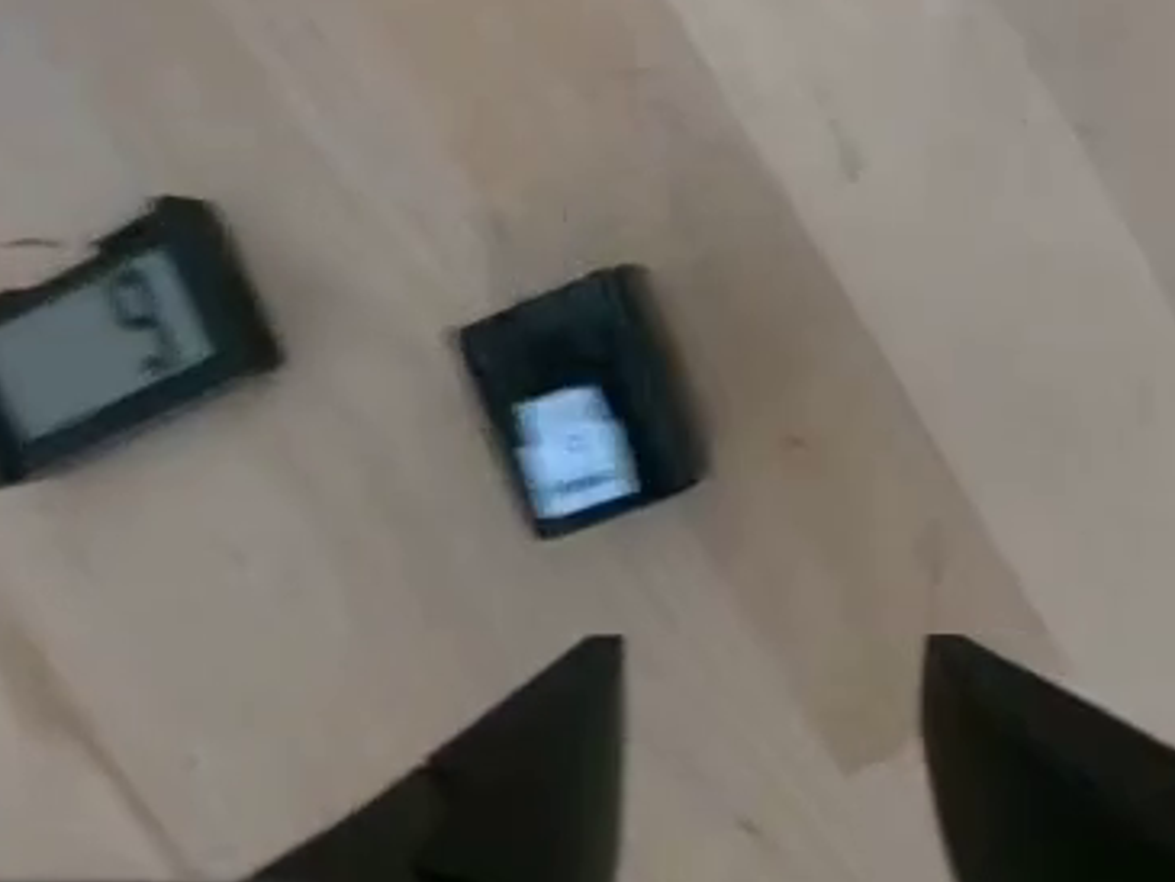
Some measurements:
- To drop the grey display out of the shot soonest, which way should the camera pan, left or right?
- Right
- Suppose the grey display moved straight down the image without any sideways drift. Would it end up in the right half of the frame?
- No
